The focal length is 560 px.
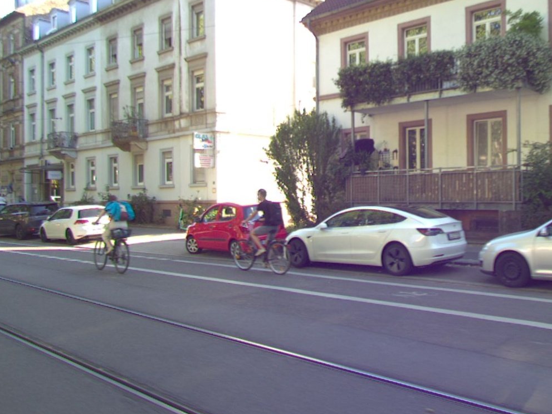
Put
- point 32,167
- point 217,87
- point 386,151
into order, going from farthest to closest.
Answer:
point 32,167 → point 217,87 → point 386,151

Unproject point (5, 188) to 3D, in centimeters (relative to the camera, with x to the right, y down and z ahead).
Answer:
(-2066, -143, 4696)

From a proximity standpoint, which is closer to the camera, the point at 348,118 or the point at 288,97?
the point at 348,118

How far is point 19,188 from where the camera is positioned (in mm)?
44956

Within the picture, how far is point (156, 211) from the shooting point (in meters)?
30.9

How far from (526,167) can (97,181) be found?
27384 mm

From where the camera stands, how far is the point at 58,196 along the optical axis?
4290 centimetres

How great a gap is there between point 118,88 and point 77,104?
561cm

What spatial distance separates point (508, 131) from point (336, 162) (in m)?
5.82

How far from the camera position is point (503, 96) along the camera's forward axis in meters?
15.4

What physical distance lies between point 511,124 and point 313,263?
24.9 ft

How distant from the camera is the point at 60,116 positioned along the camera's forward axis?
1568 inches

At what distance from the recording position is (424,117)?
1793cm

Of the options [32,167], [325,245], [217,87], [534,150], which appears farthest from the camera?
[32,167]

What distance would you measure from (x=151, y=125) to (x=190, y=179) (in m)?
4.63

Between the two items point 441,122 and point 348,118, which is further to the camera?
point 348,118

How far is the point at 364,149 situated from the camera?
19453mm

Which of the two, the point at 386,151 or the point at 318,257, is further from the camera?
the point at 386,151

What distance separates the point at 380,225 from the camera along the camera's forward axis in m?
11.6

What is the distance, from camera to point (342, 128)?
20.7 m

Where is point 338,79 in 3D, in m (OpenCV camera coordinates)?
(2.14, -4.20, 18.67)

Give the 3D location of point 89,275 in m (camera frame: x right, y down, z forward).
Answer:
(-3.92, 1.42, 12.78)

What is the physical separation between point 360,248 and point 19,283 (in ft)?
21.8
